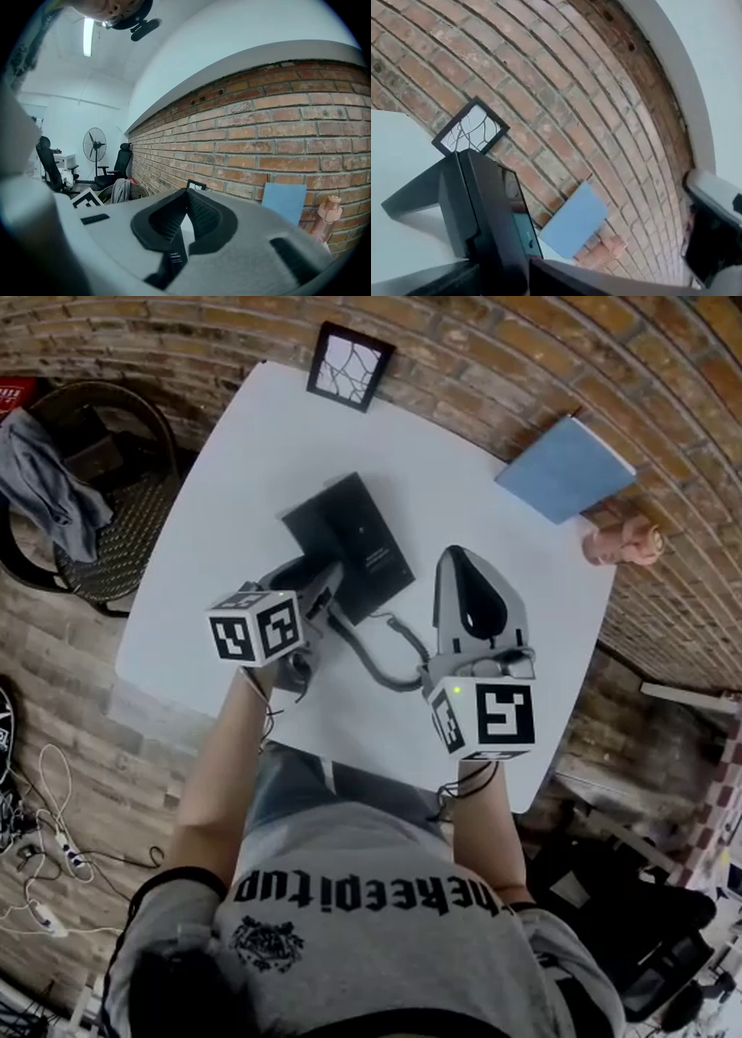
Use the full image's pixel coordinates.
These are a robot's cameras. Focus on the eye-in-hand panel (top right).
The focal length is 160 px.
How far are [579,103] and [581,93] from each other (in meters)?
0.026

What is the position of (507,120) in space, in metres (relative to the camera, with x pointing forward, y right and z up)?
(0.375, -0.116, 0.069)

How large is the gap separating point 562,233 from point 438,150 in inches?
16.04

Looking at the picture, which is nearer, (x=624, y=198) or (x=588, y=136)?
(x=588, y=136)

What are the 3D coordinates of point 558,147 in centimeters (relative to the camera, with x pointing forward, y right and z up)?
(43.2, 0.6, 0.3)

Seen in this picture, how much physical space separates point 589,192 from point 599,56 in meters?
0.392

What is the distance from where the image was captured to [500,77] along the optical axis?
1.173 feet

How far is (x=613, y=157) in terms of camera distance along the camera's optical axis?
1.659 feet

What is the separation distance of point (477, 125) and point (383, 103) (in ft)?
0.884

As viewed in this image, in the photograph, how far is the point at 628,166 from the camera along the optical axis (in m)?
0.537

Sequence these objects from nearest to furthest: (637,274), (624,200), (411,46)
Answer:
(411,46)
(624,200)
(637,274)

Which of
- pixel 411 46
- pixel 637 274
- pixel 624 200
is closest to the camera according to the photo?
pixel 411 46

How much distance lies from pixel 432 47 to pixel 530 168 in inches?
15.89

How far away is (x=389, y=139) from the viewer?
0.502 feet

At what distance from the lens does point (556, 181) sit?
1.449 feet

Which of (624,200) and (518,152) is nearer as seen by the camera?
(518,152)

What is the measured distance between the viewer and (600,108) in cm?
46.9

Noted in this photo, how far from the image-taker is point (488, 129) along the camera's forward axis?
34.2 centimetres

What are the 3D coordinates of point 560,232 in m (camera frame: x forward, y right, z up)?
(0.429, 0.024, -0.245)

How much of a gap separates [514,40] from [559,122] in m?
0.237

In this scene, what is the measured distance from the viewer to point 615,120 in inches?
19.42

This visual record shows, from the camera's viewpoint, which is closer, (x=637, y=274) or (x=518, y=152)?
(x=518, y=152)

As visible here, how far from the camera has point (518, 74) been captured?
14.73 inches
